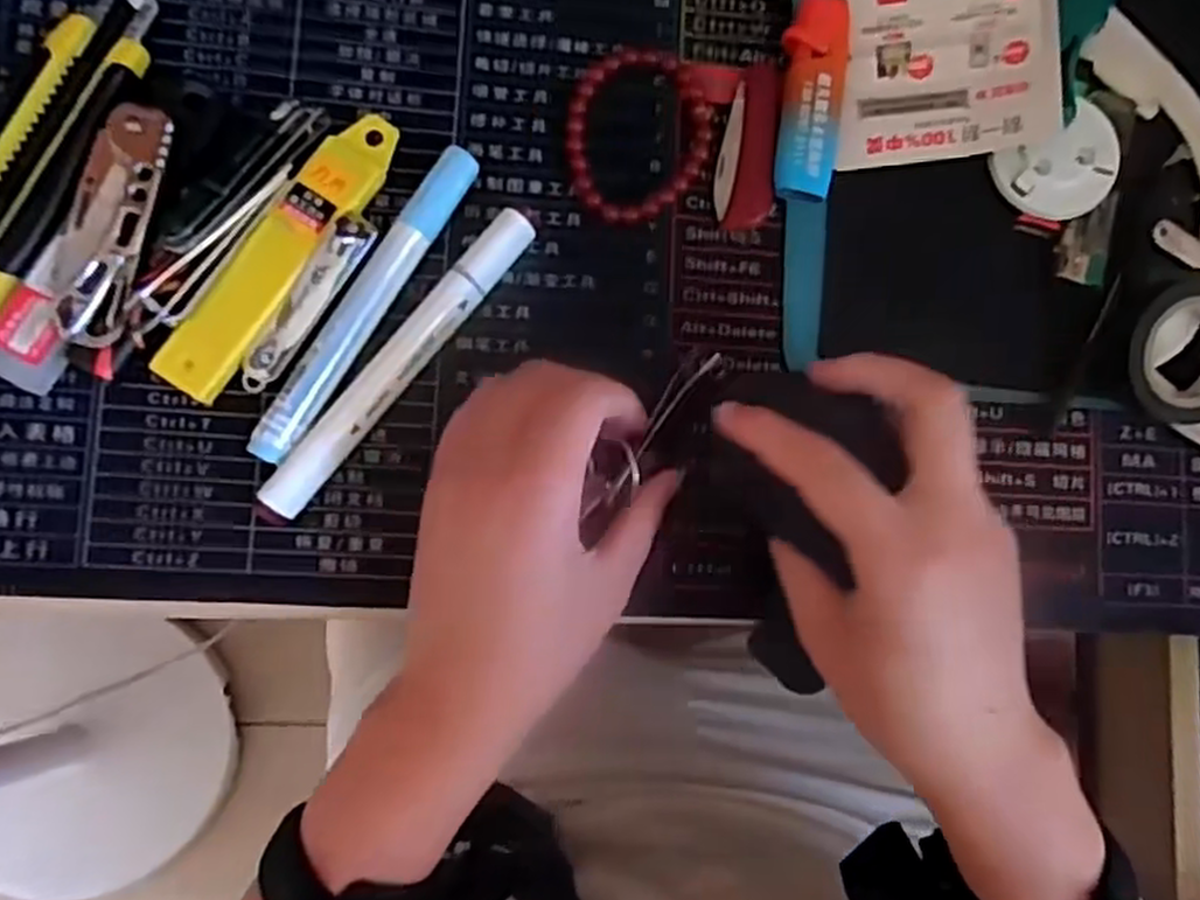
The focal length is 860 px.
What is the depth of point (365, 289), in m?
0.318
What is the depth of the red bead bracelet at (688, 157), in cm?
34.9
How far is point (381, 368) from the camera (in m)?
0.320
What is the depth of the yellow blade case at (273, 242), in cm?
32.3
